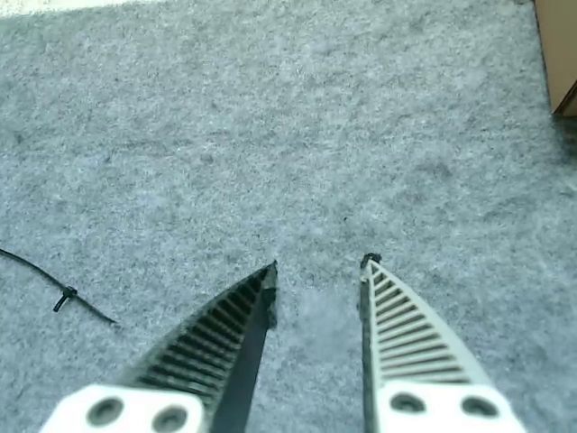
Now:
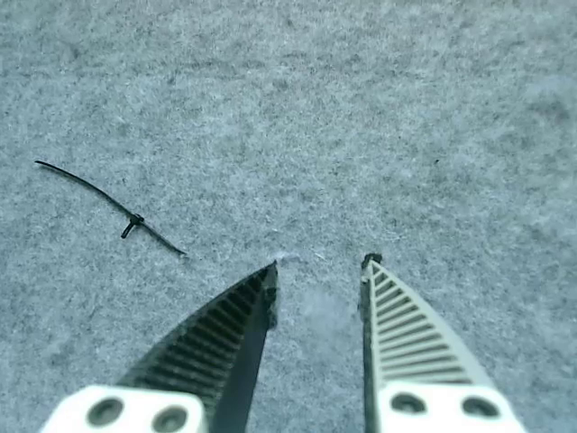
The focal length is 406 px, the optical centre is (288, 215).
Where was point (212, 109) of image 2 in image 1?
[145, 183]
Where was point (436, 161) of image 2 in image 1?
[345, 219]
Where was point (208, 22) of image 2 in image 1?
[143, 107]
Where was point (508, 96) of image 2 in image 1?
[401, 159]
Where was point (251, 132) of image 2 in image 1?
[180, 202]
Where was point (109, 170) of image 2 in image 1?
[45, 246]
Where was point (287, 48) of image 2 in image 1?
[212, 127]
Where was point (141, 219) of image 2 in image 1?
[74, 291]
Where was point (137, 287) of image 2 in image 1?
[67, 361]
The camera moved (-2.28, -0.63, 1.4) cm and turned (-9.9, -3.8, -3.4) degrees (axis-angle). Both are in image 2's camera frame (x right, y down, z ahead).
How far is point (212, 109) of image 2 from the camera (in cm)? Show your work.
In image 1: (145, 183)
Lens distortion: small
Corrected for the turn = (145, 183) rotated by (9.9, 3.8, 3.4) degrees = (175, 104)
Disparity in x = 175 − 212 = -37 px
Pixels from centre = 175 − 288 = -113 px
Depth = (focal length × move right − pixels from centre × move ahead) / disparity = (406 × (-2.28) − (-113) × 1.4) / (-37) = (-925.68 − (-158.2)) / (-37) = -767.48 / (-37) = 20.7 cm
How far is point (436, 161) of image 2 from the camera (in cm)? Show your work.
In image 1: (345, 219)
Lens distortion: small
Corrected for the turn = (345, 219) rotated by (9.9, 3.8, 3.4) degrees = (375, 152)
Disparity in x = 375 − 436 = -61 px
Pixels from centre = 375 − 288 = 87 px
Depth = (focal length × move right − pixels from centre × move ahead) / disparity = (406 × (-2.28) − 87 × 1.4) / (-61) = (-925.68 − 121.8) / (-61) = -1047.48 / (-61) = 17.2 cm
